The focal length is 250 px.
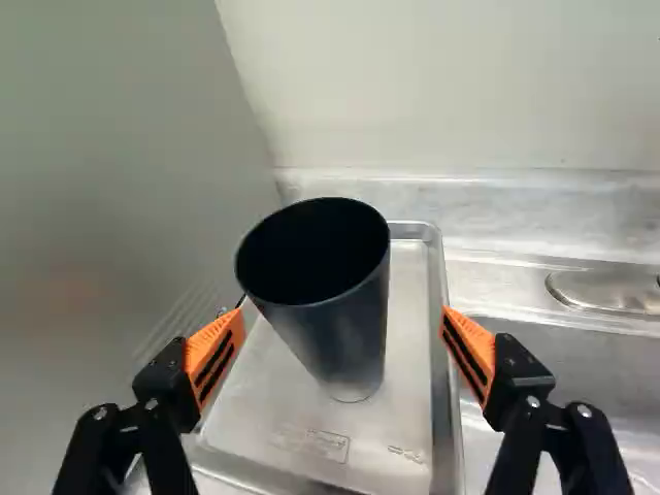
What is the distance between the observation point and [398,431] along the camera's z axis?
20.3 centimetres

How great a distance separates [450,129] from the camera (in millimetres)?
299

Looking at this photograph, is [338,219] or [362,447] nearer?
[338,219]

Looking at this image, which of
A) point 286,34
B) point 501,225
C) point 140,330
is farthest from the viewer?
point 501,225

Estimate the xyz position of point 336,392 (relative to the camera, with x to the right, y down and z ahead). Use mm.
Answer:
(-2, 112, 204)

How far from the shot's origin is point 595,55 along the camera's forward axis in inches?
8.65

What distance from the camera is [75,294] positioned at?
0.146 meters

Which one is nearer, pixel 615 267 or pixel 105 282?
pixel 105 282

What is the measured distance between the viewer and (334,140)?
0.347 metres

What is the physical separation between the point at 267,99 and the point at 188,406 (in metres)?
0.360

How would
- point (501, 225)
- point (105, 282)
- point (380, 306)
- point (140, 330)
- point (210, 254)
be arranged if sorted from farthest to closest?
1. point (501, 225)
2. point (210, 254)
3. point (140, 330)
4. point (105, 282)
5. point (380, 306)

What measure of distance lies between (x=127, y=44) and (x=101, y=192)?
0.100 meters

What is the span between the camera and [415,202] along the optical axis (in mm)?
348

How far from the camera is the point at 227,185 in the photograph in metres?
0.258

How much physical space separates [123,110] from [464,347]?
26.2 cm

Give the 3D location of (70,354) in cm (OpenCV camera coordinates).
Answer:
(-16.3, 5.9, 14.5)

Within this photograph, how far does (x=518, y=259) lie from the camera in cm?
32.6

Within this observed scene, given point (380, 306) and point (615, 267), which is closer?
point (380, 306)

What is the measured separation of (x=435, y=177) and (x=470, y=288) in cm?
14.9

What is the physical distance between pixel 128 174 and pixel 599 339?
44.7 centimetres

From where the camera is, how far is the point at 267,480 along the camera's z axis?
0.190 metres

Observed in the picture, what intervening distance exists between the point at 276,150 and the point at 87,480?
38.8 cm

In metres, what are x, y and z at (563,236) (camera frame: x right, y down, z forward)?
(0.295, -0.028, 0.320)
